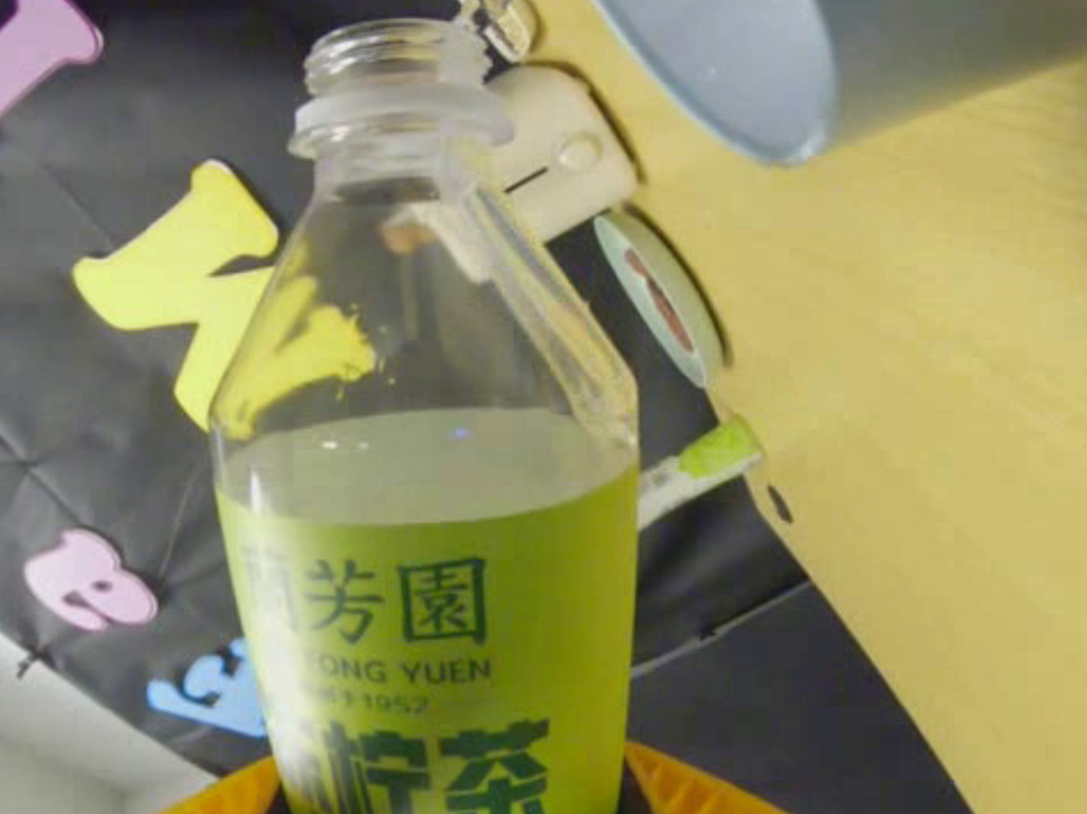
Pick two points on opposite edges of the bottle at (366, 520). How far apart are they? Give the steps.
Real span ≈ 5.3 cm
Endpoints: (223, 520), (634, 520)
Span in pixels = 634 - 223 = 411 px
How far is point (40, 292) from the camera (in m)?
0.840
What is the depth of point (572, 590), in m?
0.090
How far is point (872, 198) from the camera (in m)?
0.288
